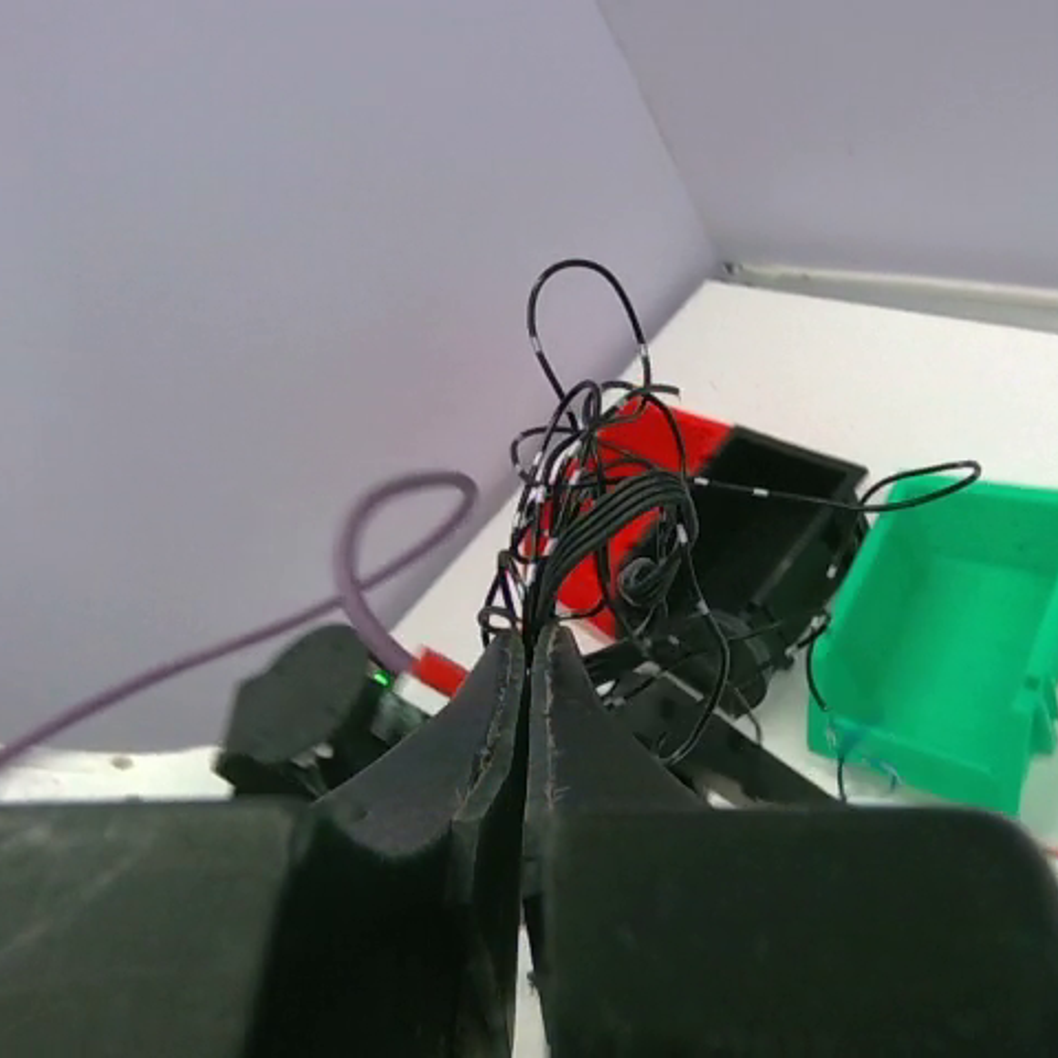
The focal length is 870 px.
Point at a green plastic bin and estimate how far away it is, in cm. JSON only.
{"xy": [970, 589], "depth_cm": 55.7}
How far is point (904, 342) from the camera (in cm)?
73.2
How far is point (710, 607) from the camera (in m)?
0.655
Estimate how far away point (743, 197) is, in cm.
86.4
